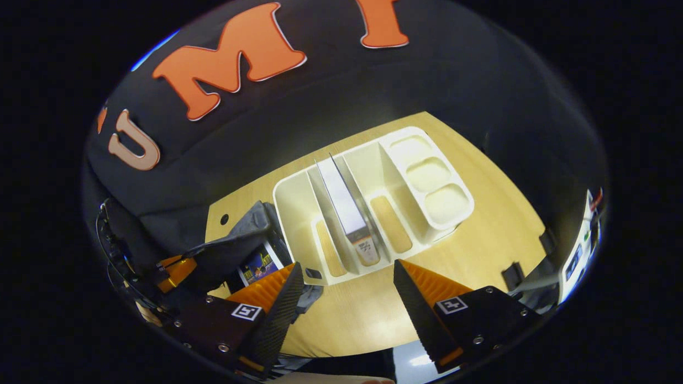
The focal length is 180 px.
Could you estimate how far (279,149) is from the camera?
1.974ft

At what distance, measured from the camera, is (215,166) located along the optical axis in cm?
54.4

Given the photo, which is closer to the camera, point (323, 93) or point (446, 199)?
point (446, 199)

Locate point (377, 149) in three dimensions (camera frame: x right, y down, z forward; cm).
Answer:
(7.7, -10.3, 36.4)

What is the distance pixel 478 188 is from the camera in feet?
1.34

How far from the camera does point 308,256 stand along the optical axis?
0.37 meters

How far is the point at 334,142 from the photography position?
2.168 ft

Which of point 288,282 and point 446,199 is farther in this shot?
point 446,199

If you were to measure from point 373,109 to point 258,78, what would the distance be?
0.41 meters

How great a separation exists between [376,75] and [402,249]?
586mm

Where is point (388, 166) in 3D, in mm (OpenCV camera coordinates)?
(101, -64, 371)

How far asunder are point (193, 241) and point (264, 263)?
81.9 centimetres

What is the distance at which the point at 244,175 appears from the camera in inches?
25.33

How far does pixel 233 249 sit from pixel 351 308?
0.32 meters

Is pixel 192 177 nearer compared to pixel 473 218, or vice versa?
pixel 473 218

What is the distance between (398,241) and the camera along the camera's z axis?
0.40 meters

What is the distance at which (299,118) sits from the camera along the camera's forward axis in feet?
1.71
